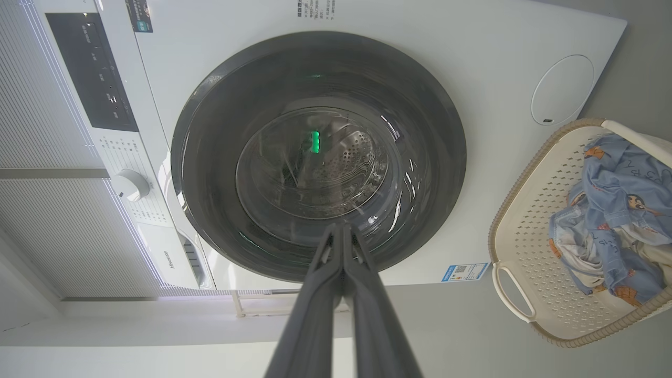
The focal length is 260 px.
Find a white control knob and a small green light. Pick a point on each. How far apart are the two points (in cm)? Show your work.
White control knob: pixel (130, 184), depth ≈ 41.8 cm
Small green light: pixel (315, 142), depth ≈ 44.8 cm
Offset across the image ≈ 31.1 cm
Depth offset = 44.8 − 41.8 = 3.0 cm
Straight-line distance = √(offset across the image² + depth offset²) = √(31.1² + 3.0²) = 31.2 cm
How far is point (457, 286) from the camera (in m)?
0.829
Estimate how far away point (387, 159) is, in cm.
47.1
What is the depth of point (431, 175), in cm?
42.6
